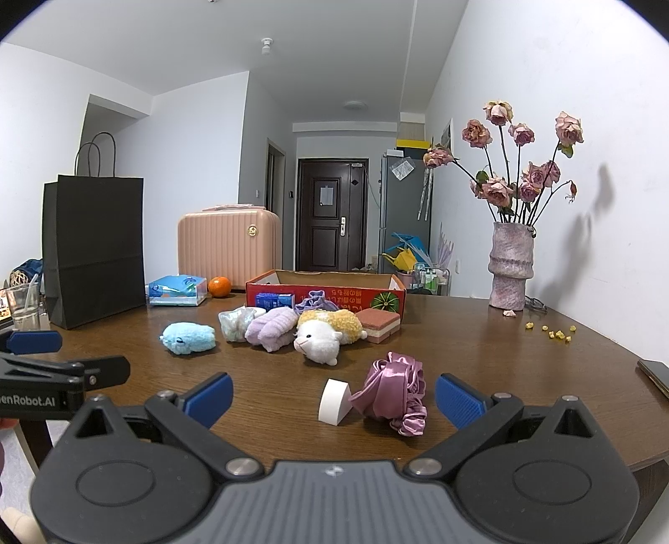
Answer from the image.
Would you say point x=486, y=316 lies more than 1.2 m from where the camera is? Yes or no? No.
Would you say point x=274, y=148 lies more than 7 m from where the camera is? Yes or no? No.
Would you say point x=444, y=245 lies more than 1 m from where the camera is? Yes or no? Yes.
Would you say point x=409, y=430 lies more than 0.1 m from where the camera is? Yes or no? Yes.
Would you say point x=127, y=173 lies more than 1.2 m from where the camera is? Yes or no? Yes.
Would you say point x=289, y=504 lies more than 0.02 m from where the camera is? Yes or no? Yes.
